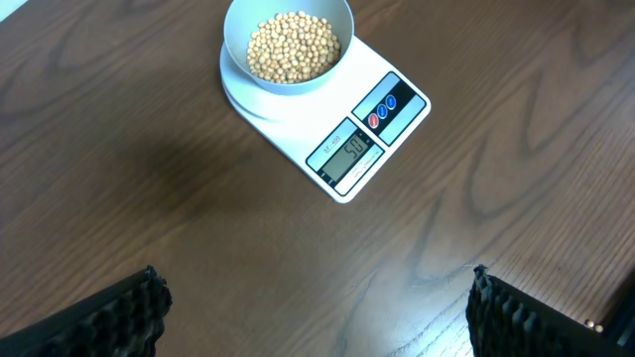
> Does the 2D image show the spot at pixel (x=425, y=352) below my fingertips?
yes
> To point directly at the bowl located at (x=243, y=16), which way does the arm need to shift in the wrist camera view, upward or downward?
up
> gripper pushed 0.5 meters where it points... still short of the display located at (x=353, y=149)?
no
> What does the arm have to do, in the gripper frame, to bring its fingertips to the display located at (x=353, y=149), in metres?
right by 0.036 meters, then down by 0.049 meters, then forward by 0.248 meters
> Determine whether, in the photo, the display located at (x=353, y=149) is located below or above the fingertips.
above
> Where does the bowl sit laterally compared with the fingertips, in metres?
left by 0.075 meters
